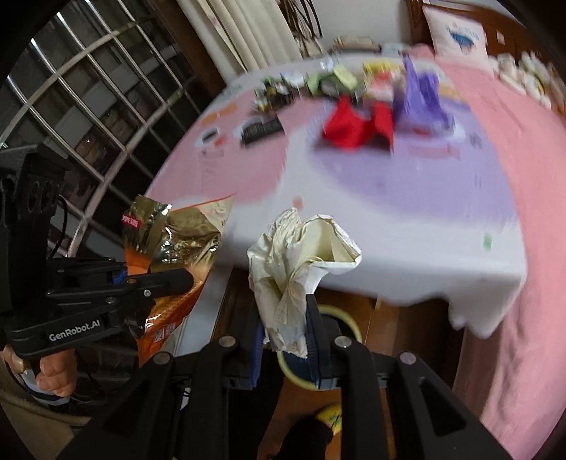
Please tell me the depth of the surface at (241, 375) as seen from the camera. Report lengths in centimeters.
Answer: 6.3
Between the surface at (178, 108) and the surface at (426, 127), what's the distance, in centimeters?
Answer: 78.7
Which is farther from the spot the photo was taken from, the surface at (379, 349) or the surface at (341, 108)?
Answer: surface at (379, 349)
